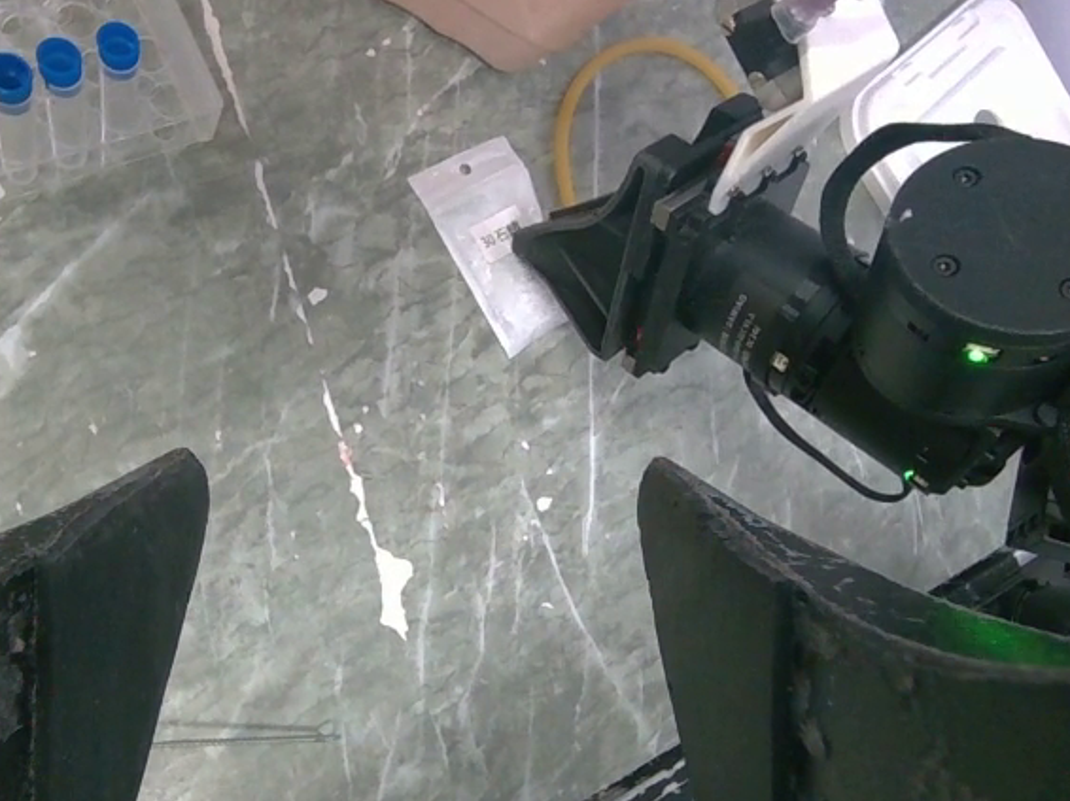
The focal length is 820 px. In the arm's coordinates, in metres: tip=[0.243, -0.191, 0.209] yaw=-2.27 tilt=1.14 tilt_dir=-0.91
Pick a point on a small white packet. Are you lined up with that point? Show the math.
Small white packet: at (475, 187)
Going straight down, the gripper lands at: (234, 503)
Offset right in the image ≈ 0.103 m
Offset up in the image ≈ 0.153 m
Image right, in the arm's axes = (cos(yaw), sin(yaw)) = (cos(-2.27), sin(-2.27)) = (-0.644, -0.765)
Image up, in the arm's axes = (-sin(yaw), cos(yaw)) = (0.765, -0.644)
Move = offset right × image right + offset up × image up = 0.103 × (-0.644, -0.765) + 0.153 × (0.765, -0.644) = (0.051, -0.177) m
Target = tip + move = (0.243, -0.191) + (0.051, -0.177) = (0.294, -0.368) m
Distance to move = √(0.051² + (-0.177)²) = 0.184 m
Lined up (within 0.02 m)? 0.184 ≥ 0.02, so no
